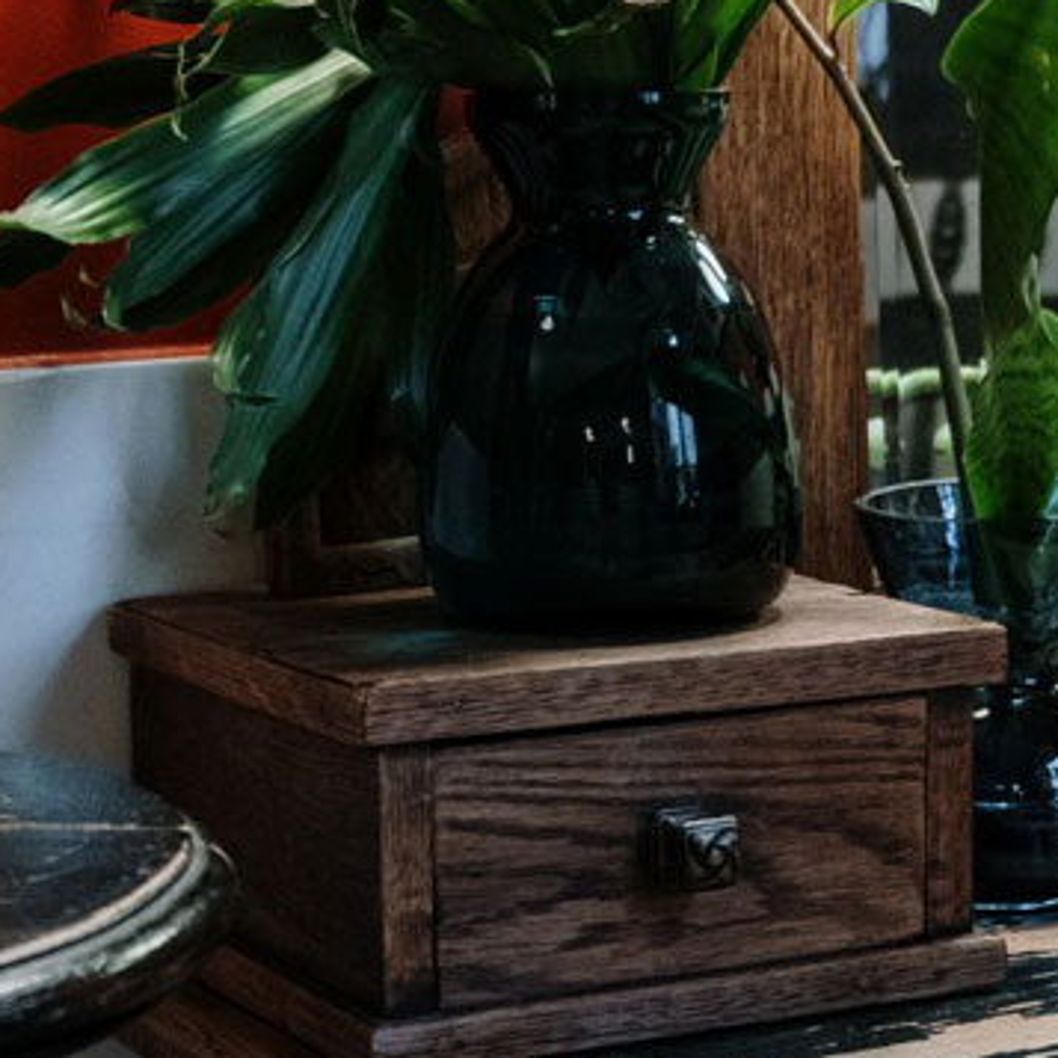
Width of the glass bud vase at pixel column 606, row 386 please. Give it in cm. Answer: 11.1 cm.
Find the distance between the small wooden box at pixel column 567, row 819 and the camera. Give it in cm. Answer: 160.1 cm.
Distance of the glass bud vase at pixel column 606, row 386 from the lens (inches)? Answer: 63.7 in.
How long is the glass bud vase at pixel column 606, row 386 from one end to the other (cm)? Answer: 17.5 cm.
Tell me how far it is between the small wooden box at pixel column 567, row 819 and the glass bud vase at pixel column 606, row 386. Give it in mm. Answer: 142 mm.
